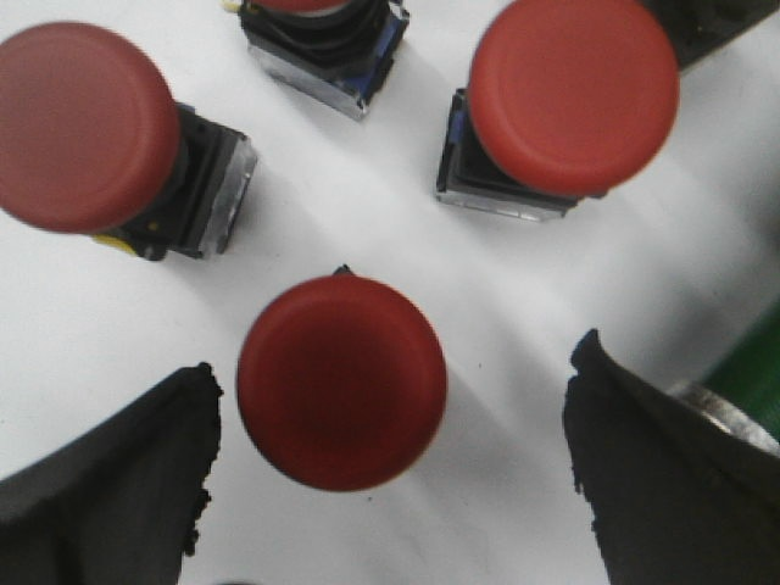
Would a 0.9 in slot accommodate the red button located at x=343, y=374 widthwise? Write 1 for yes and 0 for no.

0

